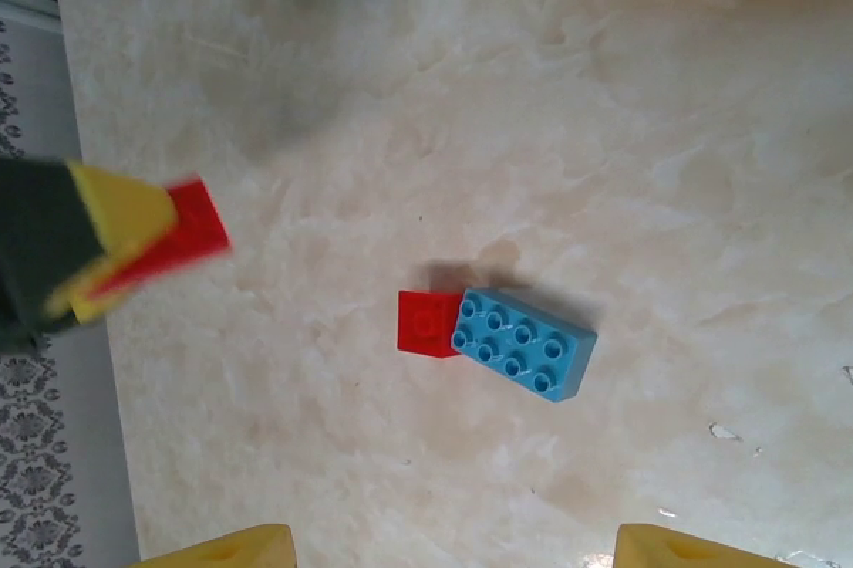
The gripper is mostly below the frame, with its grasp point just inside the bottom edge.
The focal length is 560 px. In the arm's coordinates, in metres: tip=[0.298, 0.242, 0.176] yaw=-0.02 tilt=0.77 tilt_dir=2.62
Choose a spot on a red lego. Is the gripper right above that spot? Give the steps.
Red lego: at (427, 314)
Where the gripper would land: (724, 395)
Gap right in the picture ≈ -0.135 m
Gap up in the picture ≈ 0.028 m
Picture right, in the arm's axes = (cos(yaw), sin(yaw)) = (cos(-0.02), sin(-0.02)) = (1.000, -0.020)
Picture up, in the arm's axes = (-sin(yaw), cos(yaw)) = (0.020, 1.000)
Move = gap right * picture right + gap up * picture up = -0.135 * (1.000, -0.020) + 0.028 * (0.020, 1.000) = (-0.134, 0.031) m
New position = tip + move = (0.298, 0.242) + (-0.134, 0.031) = (0.164, 0.273) m
Distance to move = sqrt((-0.134)^2 + 0.031^2) = 0.138 m
Lined up (within 0.02 m)? 0.138 >= 0.02, so no
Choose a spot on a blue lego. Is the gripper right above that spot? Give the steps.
Blue lego: at (525, 342)
Where the gripper would land: (724, 395)
Gap right in the picture ≈ -0.077 m
Gap up in the picture ≈ 0.017 m
Picture right, in the arm's axes = (cos(yaw), sin(yaw)) = (cos(-0.02), sin(-0.02)) = (1.000, -0.020)
Picture up, in the arm's axes = (-sin(yaw), cos(yaw)) = (0.020, 1.000)
Move = gap right * picture right + gap up * picture up = -0.077 * (1.000, -0.020) + 0.017 * (0.020, 1.000) = (-0.077, 0.019) m
New position = tip + move = (0.298, 0.242) + (-0.077, 0.019) = (0.221, 0.261) m
Distance to move = sqrt((-0.077)^2 + 0.019^2) = 0.079 m
Lined up (within 0.02 m)? 0.079 >= 0.02, so no
